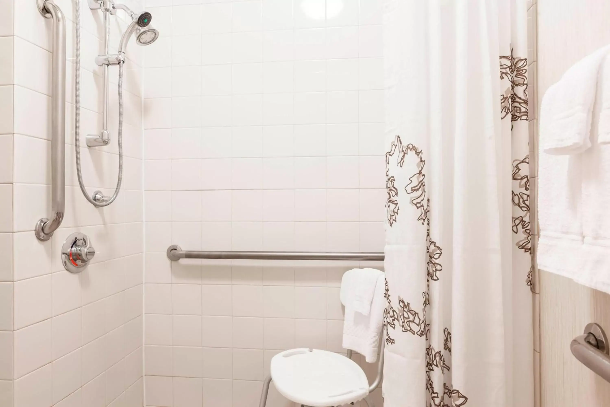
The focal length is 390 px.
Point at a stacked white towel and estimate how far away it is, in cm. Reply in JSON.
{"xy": [363, 310], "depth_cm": 169.5}
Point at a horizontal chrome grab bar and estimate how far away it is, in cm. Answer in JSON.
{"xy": [271, 255], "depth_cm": 187.7}
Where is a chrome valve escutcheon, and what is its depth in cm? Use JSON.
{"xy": [77, 252], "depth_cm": 153.0}
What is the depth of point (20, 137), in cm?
133.8
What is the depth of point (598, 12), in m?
0.978
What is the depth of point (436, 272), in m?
1.216
